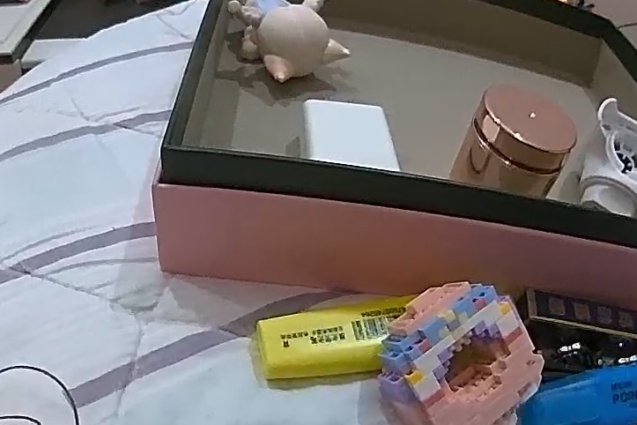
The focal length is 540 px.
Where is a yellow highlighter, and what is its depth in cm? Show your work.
Location: (322, 338)
Edges: (331, 303), (337, 378)
Size in pixels = √((337 − 331)² + (378 − 303)²) = 75 px
Actual size ≈ 2.7 cm
Distance = focal length × actual size ÷ size in pixels = 540 × 2.7 ÷ 75 = 19.4 cm
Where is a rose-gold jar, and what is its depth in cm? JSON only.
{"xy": [511, 139], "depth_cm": 19.6}
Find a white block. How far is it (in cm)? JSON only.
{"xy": [352, 135], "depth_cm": 22.9}
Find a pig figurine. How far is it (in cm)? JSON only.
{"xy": [291, 33], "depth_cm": 26.3}
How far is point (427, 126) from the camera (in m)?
0.28
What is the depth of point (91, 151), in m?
0.24
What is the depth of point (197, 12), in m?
0.34
